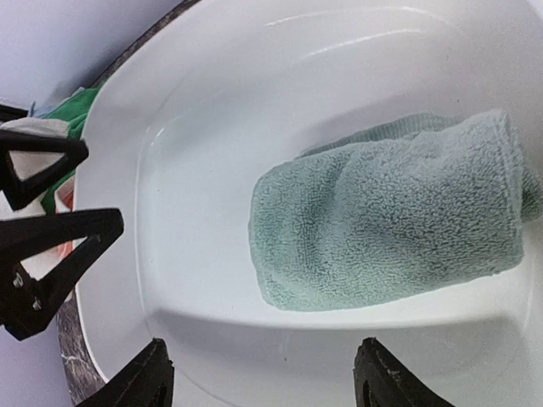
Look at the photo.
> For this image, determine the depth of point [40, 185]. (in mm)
176 mm
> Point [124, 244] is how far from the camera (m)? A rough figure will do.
0.28 m
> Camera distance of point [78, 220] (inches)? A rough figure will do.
5 in
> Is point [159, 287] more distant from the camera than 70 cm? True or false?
false
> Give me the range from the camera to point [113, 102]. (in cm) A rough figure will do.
26 cm
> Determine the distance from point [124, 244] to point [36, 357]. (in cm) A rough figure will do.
51 cm
